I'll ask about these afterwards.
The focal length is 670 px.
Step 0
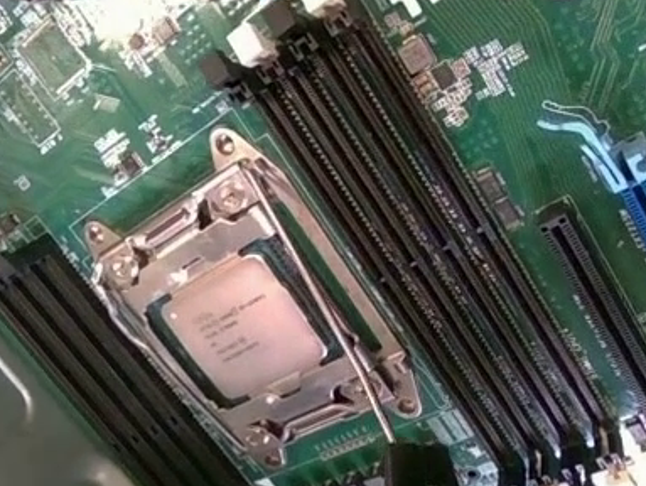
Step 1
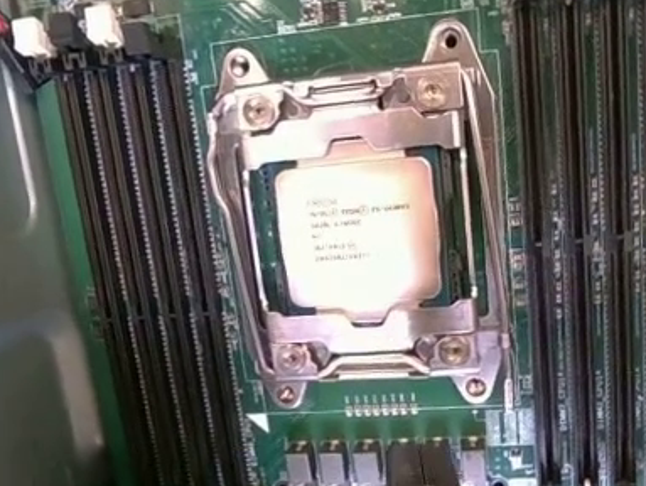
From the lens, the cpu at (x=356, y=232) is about 17.8 centimetres away.
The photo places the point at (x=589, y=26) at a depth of 16.2 centimetres.
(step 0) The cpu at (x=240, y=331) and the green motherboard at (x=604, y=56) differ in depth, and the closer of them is the green motherboard.
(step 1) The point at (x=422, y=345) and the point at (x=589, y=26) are 9.3 centimetres apart.
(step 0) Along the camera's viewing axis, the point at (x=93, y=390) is 23.6 centimetres out.
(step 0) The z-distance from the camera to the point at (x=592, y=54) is 15.2 centimetres.
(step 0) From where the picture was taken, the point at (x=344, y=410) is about 20.6 centimetres away.
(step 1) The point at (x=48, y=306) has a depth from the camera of 20.2 centimetres.
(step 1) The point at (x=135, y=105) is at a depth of 19.1 centimetres.
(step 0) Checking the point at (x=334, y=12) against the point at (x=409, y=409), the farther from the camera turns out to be the point at (x=409, y=409).
